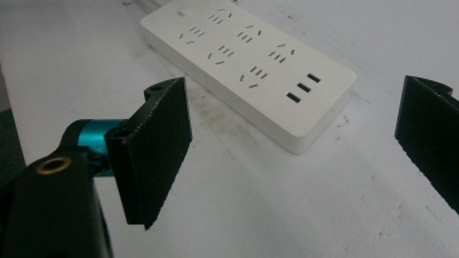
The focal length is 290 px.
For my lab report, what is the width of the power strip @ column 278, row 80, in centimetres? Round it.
~9 centimetres.

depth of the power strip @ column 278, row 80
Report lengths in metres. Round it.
~0.25 metres.

